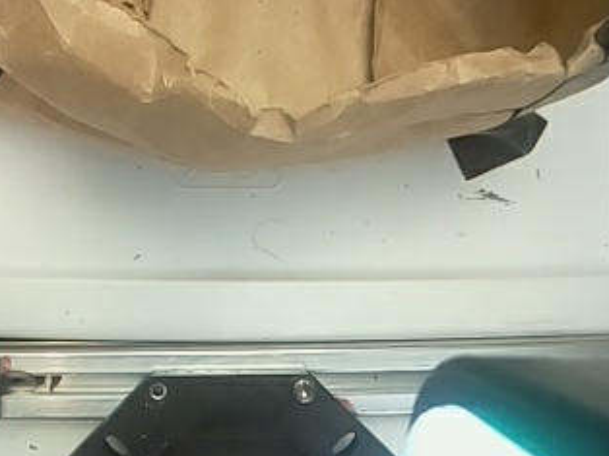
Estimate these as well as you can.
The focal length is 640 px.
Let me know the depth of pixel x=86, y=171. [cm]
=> 26.4cm.
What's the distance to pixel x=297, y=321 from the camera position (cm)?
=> 28.4cm.
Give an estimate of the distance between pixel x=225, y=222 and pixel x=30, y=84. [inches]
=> 5.0in.
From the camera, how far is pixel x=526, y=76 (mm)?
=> 169mm.
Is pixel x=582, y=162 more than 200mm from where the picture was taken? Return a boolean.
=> True
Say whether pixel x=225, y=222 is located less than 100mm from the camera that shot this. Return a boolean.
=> False
